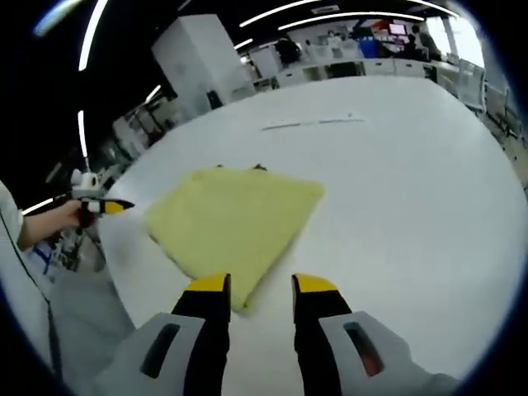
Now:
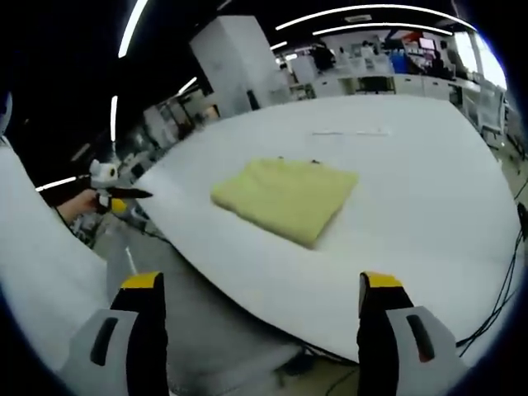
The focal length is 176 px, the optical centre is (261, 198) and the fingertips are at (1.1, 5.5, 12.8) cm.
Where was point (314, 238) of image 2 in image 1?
[248, 295]
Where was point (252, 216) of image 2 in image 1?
[172, 256]
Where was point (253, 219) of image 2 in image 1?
[175, 260]
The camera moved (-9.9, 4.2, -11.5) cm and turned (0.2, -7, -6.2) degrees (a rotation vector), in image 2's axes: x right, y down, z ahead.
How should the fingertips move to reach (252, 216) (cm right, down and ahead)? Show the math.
In image 1: (172, 256)
Lens distortion: too large to triangulate
Estimated depth: about 37.7 cm
Right of the camera = (x - centre x) * depth / focal length = (252 - 261) * 37.7 / 176 = -1.9 cm
Down from the camera = (y - centre y) * depth / focal length = (216 - 198) * 37.7 / 176 = 3.9 cm
Offset = (right, down, depth) - fingertips = (-1.9, 3.9, 37.7) - (1.1, 5.5, 12.8) = (-3.0, -1.6, 24.9) cm
Between the fingers? no
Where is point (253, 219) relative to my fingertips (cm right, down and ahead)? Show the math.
In image 1: (175, 260)
Lens distortion: too large to triangulate
Estimated depth: about 37.2 cm
Right of the camera = (x - centre x) * depth / focal length = (253 - 261) * 37.2 / 176 = -1.7 cm
Down from the camera = (y - centre y) * depth / focal length = (219 - 198) * 37.2 / 176 = 4.4 cm
Offset = (right, down, depth) - fingertips = (-1.7, 4.4, 37.2) - (1.1, 5.5, 12.8) = (-2.8, -1.1, 24.4) cm
Between the fingers? no
